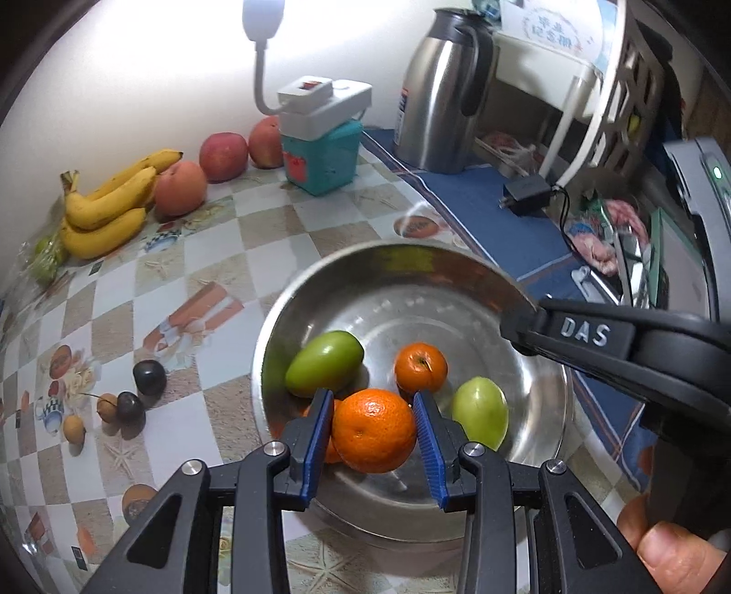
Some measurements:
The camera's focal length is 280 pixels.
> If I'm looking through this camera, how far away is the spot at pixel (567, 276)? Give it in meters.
0.289
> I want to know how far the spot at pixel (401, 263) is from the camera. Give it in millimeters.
237
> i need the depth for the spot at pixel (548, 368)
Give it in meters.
0.194
